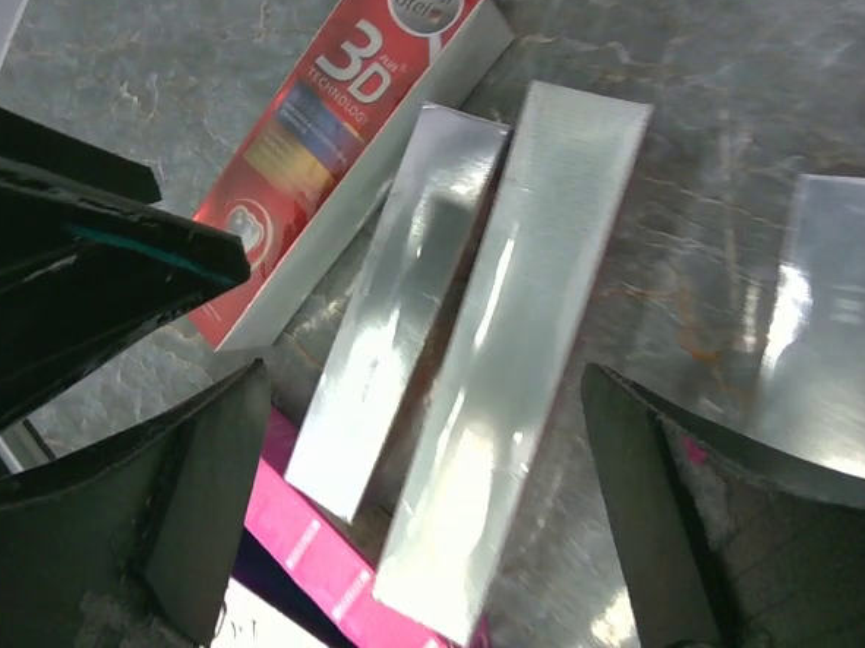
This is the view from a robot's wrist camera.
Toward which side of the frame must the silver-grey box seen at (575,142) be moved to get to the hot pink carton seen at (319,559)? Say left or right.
left
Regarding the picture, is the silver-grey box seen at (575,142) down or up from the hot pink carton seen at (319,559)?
up
